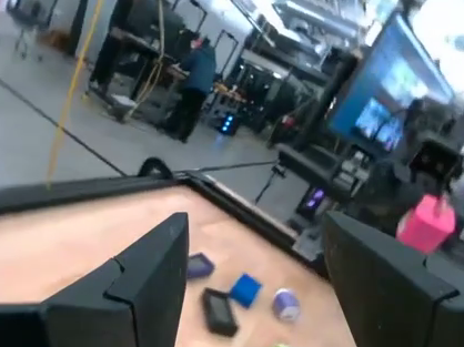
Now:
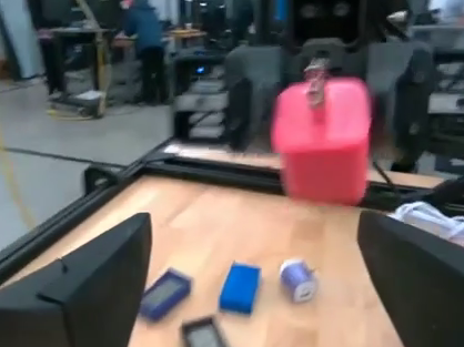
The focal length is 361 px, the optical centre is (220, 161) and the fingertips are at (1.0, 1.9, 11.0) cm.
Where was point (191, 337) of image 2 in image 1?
[210, 299]
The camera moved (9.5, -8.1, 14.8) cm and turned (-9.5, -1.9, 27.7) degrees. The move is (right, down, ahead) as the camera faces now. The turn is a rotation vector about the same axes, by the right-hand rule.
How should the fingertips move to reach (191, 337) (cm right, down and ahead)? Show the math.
In image 1: (210, 299)
Lens distortion: small
Corrected for the turn = (210, 299) rotated by (9.5, 1.9, -27.7) degrees = (270, 223)
Parallax in y = 223 − 337 = -114 px
Pixels from centre = 223 − 161 = 62 px
Depth = (focal length × move down − pixels from centre × move ahead) / parallax = (361 × (-8.1) − 62 × 14.8) / (-114) = (-2924.1 − 917.6) / (-114) = -3841.7 / (-114) = 33.7 cm
Right of the camera ≈ -2.7 cm
Down from the camera ≈ 16.6 cm
Offset = (right, down, depth) − fingertips = (-2.7, 16.6, 33.7) − (1.0, 1.9, 11.0) = (-3.7, 14.7, 22.7) cm
Between the fingers? no
